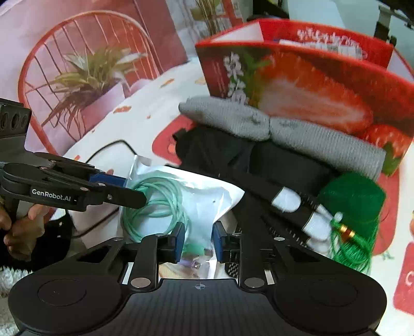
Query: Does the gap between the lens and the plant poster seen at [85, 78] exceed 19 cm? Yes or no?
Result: Yes
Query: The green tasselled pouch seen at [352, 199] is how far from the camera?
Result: 12.5 cm.
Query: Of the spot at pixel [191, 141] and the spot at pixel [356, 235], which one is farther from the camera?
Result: The spot at pixel [191, 141] is deeper.
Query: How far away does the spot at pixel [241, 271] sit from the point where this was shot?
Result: Close to 6.7 cm.
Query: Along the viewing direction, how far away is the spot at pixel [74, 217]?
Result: It's 28.0 cm away.
